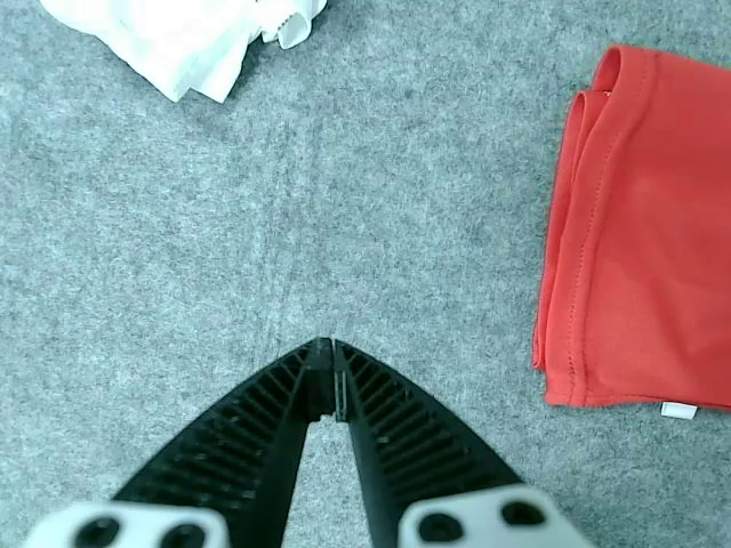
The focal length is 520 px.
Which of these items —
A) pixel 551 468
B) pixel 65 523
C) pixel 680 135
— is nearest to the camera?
pixel 65 523

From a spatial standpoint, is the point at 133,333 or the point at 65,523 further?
the point at 133,333

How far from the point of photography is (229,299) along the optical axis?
0.807ft

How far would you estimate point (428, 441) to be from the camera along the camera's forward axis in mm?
93

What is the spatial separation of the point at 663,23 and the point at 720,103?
4.5 cm

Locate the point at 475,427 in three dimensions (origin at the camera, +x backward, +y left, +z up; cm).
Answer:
(-24.5, -5.8, -7.5)

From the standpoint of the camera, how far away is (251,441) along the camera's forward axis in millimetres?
93

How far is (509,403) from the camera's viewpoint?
0.242 metres

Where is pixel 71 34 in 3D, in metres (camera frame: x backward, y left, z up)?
(-0.236, 0.127, 0.105)

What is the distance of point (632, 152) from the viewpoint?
0.206 meters

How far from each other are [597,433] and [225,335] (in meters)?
0.179

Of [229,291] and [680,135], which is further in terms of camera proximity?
[229,291]

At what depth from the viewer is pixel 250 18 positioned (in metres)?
0.212

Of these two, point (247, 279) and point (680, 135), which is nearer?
point (680, 135)

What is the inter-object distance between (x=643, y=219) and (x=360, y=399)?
163mm

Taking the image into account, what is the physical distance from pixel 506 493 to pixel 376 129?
0.596ft

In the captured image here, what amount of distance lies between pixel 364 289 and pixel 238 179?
0.077 m

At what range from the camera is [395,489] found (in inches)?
3.24

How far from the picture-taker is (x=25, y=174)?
0.246 meters

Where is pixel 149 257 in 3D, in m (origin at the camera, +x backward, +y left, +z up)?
(-0.246, 0.096, 0.005)

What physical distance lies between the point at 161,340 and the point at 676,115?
0.794ft

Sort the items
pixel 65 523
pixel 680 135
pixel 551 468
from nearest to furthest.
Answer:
pixel 65 523 < pixel 680 135 < pixel 551 468

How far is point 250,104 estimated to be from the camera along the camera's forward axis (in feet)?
0.770
